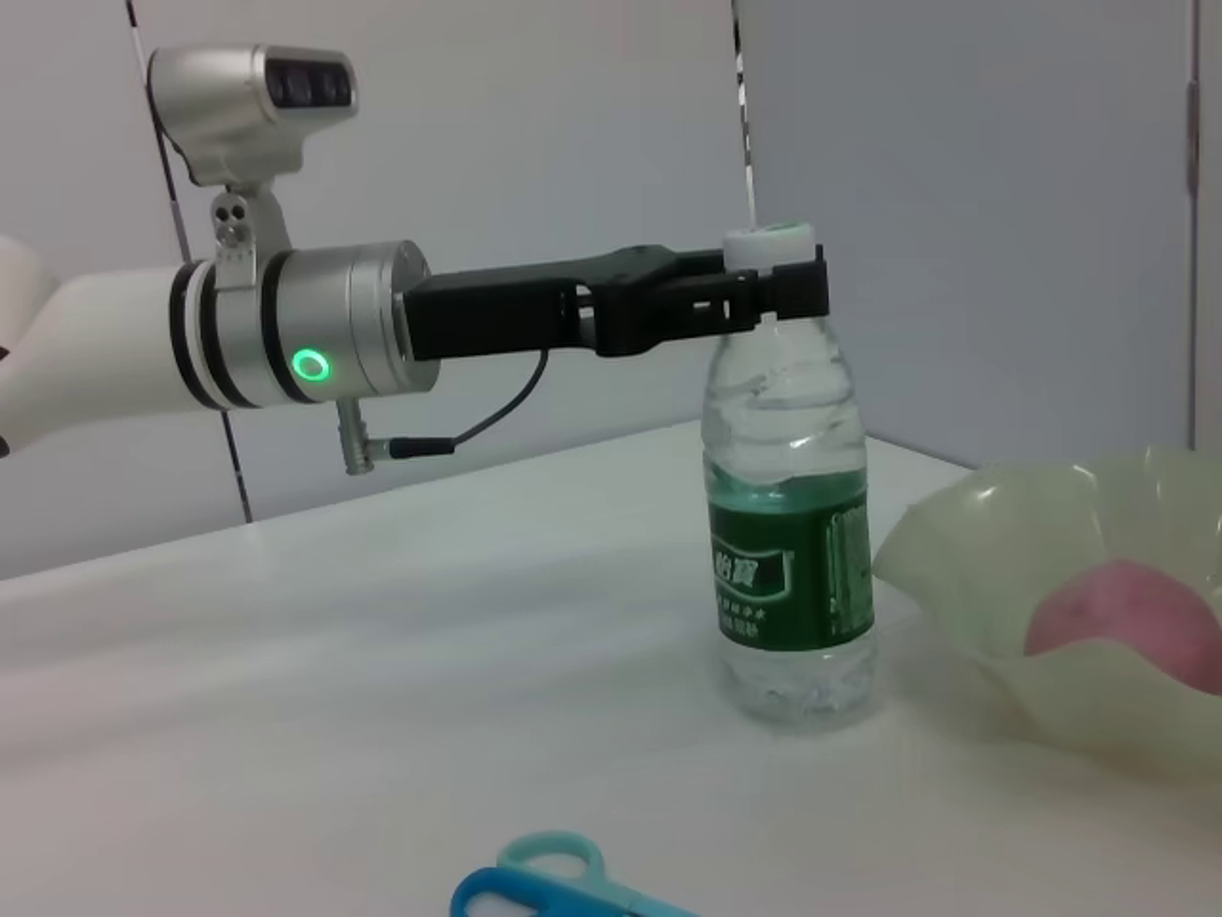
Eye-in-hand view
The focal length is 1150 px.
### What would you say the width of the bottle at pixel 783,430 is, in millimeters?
Just about 54 millimeters.

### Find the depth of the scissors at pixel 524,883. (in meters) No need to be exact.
Looks like 0.35 meters.

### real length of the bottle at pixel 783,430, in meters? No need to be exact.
Maybe 0.15 meters.

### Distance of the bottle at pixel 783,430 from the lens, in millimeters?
Somewhere near 393 millimeters.

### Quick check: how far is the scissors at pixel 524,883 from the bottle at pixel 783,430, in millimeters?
roughly 167 millimeters

